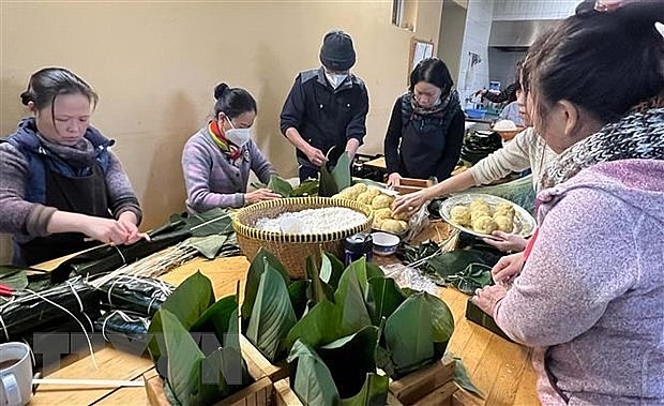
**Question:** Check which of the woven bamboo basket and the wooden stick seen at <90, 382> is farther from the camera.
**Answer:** The woven bamboo basket

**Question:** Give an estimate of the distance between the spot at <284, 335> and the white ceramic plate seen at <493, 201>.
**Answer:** Around 112.3 cm

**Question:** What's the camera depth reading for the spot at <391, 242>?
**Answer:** Around 175.1 cm

